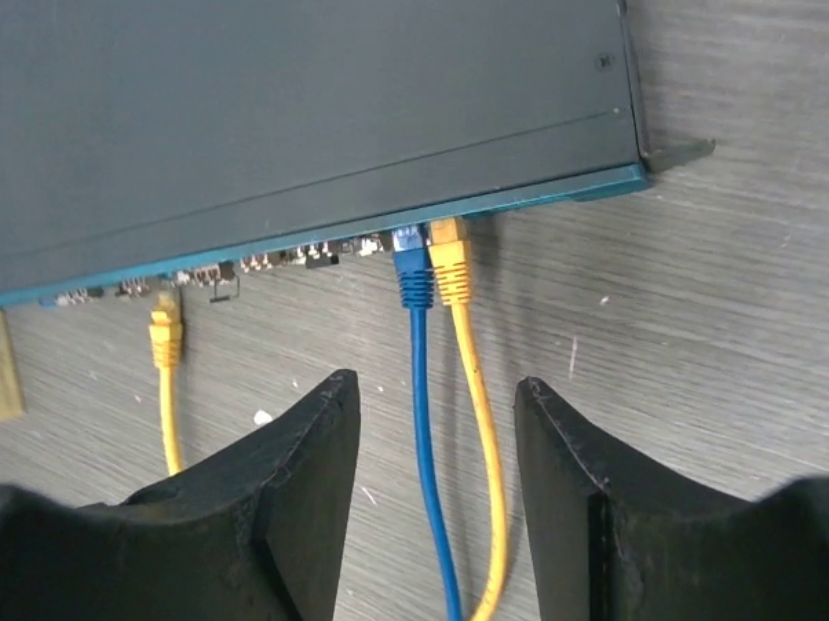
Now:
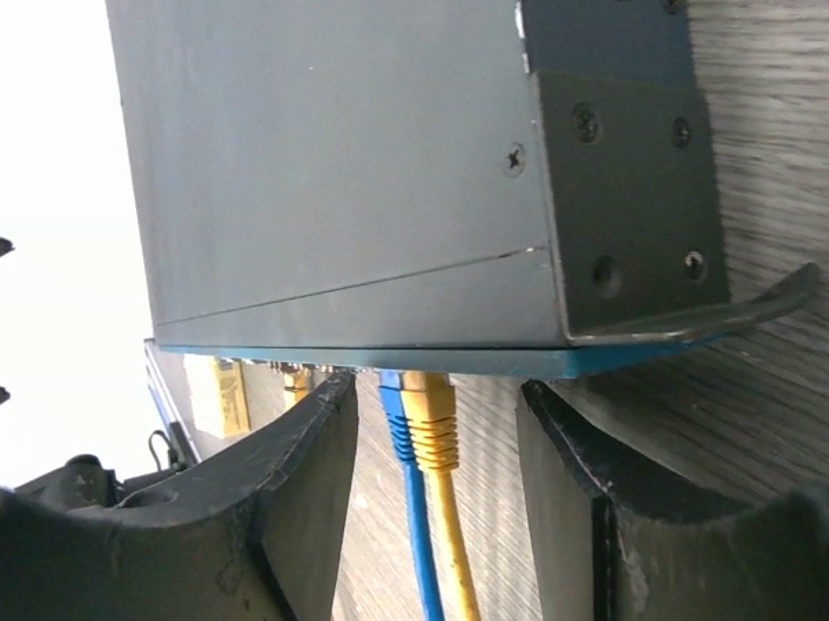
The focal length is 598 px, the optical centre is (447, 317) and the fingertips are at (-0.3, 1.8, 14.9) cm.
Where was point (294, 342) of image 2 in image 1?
[291, 227]
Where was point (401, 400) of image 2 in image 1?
[427, 254]
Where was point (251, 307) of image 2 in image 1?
[202, 211]
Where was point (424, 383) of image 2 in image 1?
[456, 233]
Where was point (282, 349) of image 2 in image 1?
[263, 240]
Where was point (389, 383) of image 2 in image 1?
[412, 246]
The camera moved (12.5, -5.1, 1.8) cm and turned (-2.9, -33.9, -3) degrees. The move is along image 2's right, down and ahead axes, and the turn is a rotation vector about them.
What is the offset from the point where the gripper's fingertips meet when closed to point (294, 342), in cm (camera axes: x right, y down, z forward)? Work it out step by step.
In image 1: (291, 227)
Lens distortion: small
Corrected for the turn = (291, 227) rotated by (2.9, 33.9, 3) degrees = (663, 193)
Shift in x = 663 - 294 = 369 px
Pixels from centre = 663 - 447 = 216 px
Depth = (focal length * move right - pixels from centre * move ahead) / shift = (598 * 12.5 - 216 * 1.8) / 369 = (7475 - 388.8) / 369 = 7086.2 / 369 = 19.2 cm
Right of the camera = (x - centre x) * depth / focal length = (294 - 447) * 19.2 / 598 = -4.9 cm
Down from the camera = (y - centre y) * depth / focal length = (342 - 317) * 19.2 / 598 = 0.8 cm
From the fingertips = (right, down, depth) - fingertips = (-4.9, 0.8, 19.2) - (-0.3, 1.8, 14.9) = (-4.6, -1.0, 4.3) cm
Between the fingers? no
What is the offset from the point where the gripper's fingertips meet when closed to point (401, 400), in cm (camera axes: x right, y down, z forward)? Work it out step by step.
In image 1: (427, 254)
Lens distortion: small
Corrected for the turn = (427, 254) rotated by (2.9, 33.9, 3) degrees = (827, 218)
Shift in x = 827 - 401 = 426 px
Pixels from centre = 827 - 447 = 380 px
Depth = (focal length * move right - pixels from centre * move ahead) / shift = (598 * 12.5 - 380 * 1.8) / 426 = (7475 - 684) / 426 = 6791 / 426 = 15.9 cm
Right of the camera = (x - centre x) * depth / focal length = (401 - 447) * 15.9 / 598 = -1.2 cm
Down from the camera = (y - centre y) * depth / focal length = (400 - 317) * 15.9 / 598 = 2.2 cm
From the fingertips = (right, down, depth) - fingertips = (-1.2, 2.2, 15.9) - (-0.3, 1.8, 14.9) = (-0.9, 0.4, 1.0) cm
Between the fingers? maybe
